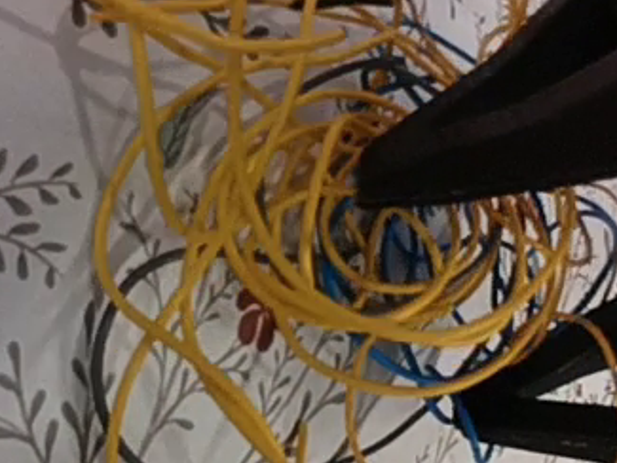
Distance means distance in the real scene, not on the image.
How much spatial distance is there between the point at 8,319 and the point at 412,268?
0.10 m

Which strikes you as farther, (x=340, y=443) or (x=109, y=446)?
(x=340, y=443)

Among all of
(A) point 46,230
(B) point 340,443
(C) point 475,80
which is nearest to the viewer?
(A) point 46,230

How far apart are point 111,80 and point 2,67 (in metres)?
0.02

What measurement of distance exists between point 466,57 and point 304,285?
120 millimetres

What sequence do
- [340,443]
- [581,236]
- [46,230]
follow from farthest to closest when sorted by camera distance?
1. [581,236]
2. [340,443]
3. [46,230]

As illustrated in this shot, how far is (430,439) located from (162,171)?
109 millimetres

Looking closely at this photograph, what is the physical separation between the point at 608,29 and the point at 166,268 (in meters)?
0.09

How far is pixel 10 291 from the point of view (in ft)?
0.28

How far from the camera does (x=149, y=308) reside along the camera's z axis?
103 mm

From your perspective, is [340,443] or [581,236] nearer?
[340,443]

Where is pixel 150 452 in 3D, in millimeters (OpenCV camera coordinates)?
(-26, 37, 101)

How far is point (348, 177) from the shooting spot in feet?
0.42

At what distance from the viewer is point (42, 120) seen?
0.298 feet

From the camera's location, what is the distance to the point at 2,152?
0.281 ft

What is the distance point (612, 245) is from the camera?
320 millimetres

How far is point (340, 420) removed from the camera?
13.9 cm

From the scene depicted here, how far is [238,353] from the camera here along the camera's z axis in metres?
0.12

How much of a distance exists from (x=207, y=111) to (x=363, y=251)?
4.5 centimetres

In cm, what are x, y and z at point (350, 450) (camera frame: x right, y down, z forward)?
(1.0, 4.9, 14.1)

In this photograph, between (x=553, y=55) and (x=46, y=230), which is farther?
(x=553, y=55)

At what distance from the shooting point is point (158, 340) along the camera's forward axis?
3.91 inches

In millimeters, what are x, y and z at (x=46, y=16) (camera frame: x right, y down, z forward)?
(-40, -34, 92)
